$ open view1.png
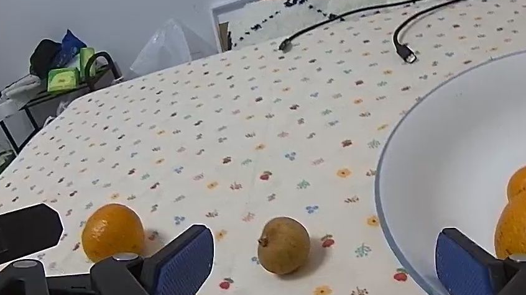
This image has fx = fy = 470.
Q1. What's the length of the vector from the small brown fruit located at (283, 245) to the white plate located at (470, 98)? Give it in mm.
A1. 129 mm.

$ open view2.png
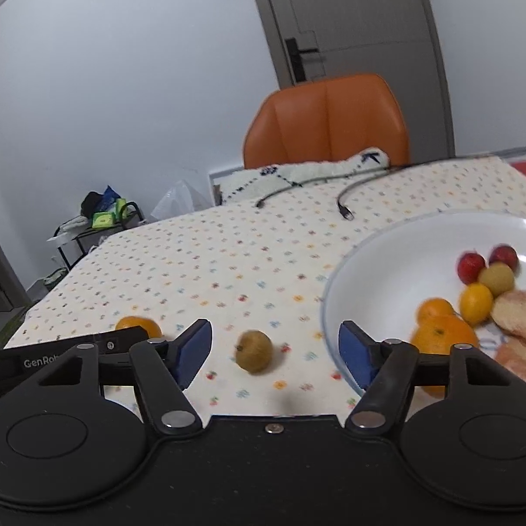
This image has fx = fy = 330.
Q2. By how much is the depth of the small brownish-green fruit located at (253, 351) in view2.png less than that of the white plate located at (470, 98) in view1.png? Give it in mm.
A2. 49 mm.

